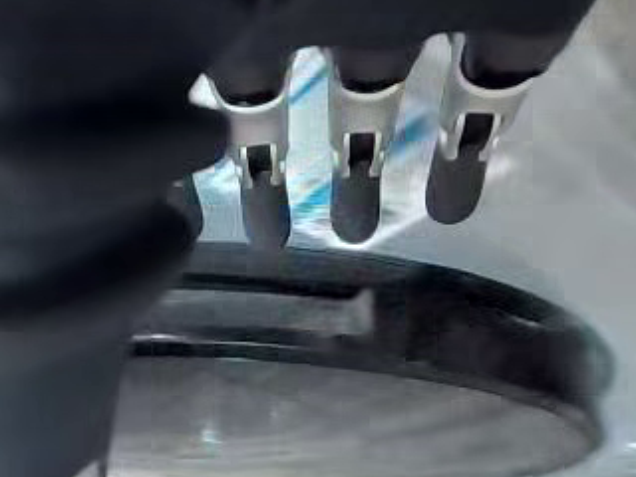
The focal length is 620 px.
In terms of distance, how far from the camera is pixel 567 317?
12.38 inches

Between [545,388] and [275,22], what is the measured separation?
0.958ft

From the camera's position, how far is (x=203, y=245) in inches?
10.82

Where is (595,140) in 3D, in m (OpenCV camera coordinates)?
(0.090, -0.031, 0.227)

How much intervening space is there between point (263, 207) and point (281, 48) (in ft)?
0.282

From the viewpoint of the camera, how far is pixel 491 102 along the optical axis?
0.130 m

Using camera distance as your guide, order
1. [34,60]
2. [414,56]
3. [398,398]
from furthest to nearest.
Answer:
[398,398] → [414,56] → [34,60]

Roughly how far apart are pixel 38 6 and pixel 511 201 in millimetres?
220

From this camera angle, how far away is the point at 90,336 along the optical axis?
0.065m

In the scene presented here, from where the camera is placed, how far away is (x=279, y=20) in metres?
0.080

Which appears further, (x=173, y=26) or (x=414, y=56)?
(x=414, y=56)

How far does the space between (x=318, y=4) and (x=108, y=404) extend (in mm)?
55

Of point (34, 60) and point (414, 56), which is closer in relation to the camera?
point (34, 60)

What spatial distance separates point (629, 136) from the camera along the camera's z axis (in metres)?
0.228

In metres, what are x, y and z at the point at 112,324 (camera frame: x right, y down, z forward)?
(-0.023, 0.009, 0.066)

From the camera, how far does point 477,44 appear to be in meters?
0.112

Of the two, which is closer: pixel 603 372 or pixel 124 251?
pixel 124 251

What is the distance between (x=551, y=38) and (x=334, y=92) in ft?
0.161

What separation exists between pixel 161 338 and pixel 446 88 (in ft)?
0.604

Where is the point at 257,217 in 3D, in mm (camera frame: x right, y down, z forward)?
(-17, -6, 175)

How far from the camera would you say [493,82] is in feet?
0.406

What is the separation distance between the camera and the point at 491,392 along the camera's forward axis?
309 mm

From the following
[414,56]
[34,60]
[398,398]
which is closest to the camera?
[34,60]
